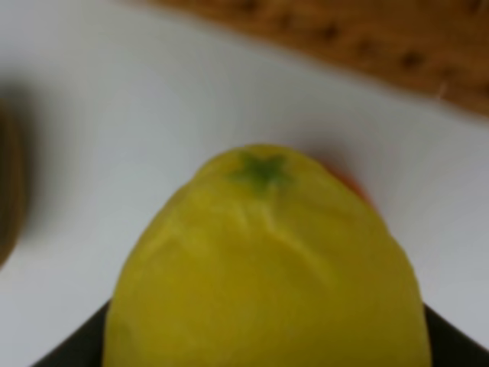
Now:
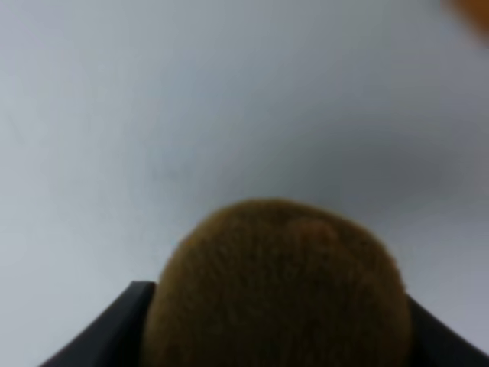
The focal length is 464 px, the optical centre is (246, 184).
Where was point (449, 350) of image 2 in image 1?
on the gripper
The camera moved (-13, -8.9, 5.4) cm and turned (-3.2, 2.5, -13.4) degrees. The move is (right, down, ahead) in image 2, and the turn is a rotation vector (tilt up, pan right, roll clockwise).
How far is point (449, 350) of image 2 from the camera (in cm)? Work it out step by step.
Same point in image 1: it moves with the camera, so can't triangulate
Estimated depth ≈ 9.7 cm
